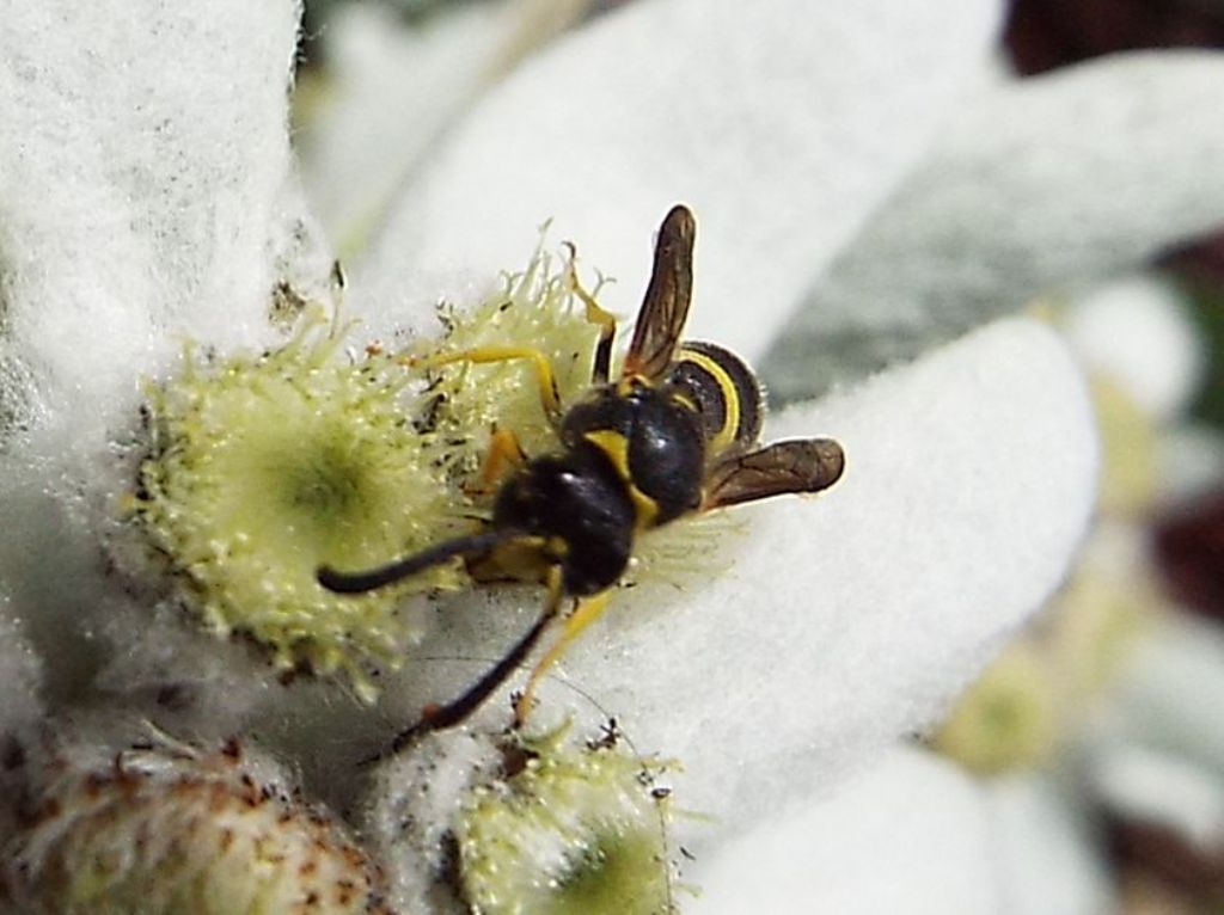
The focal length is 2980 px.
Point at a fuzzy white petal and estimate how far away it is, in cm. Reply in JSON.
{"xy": [849, 578], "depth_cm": 6.1}
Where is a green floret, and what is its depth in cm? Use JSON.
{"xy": [298, 496], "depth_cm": 4.9}
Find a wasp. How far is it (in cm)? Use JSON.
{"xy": [612, 470], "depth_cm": 5.3}
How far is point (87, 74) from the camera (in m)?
0.055
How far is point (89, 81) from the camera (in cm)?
5.5
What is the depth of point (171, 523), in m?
0.049
